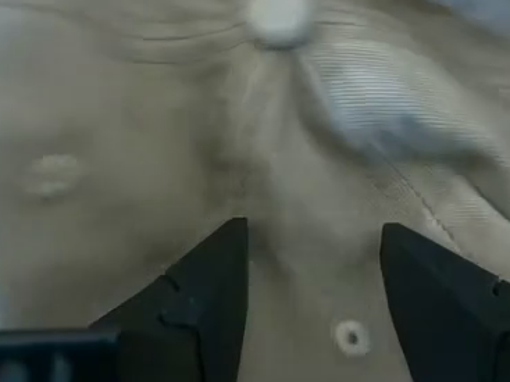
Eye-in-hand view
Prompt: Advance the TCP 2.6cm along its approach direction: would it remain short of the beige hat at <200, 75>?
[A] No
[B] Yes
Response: [B] Yes

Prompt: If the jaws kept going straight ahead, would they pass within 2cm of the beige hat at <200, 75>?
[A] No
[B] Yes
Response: [A] No

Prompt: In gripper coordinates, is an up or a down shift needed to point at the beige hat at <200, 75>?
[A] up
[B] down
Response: [A] up

